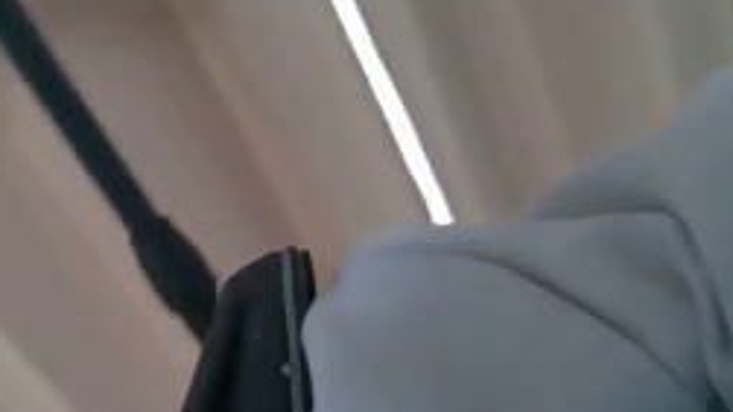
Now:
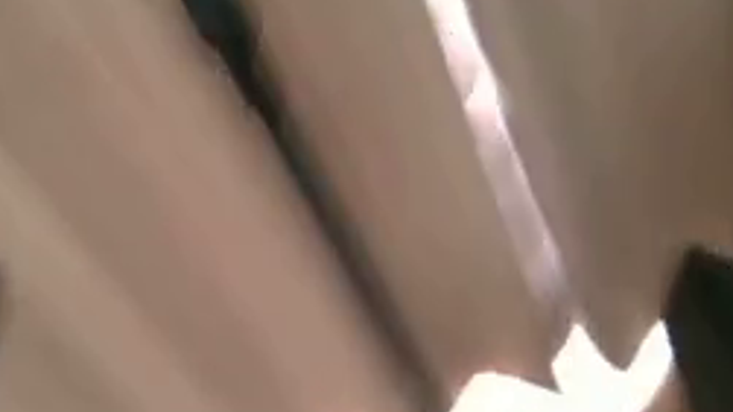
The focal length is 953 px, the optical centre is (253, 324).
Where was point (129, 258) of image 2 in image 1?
out of view
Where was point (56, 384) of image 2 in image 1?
out of view
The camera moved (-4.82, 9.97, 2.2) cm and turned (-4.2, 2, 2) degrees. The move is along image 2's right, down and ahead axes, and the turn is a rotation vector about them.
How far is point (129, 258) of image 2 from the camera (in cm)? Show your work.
Match in image 1: out of view, so can't triangulate
Estimated depth ~ 100.7 cm
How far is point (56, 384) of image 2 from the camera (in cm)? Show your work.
Match in image 1: out of view, so can't triangulate
Estimated depth ~ 113.4 cm
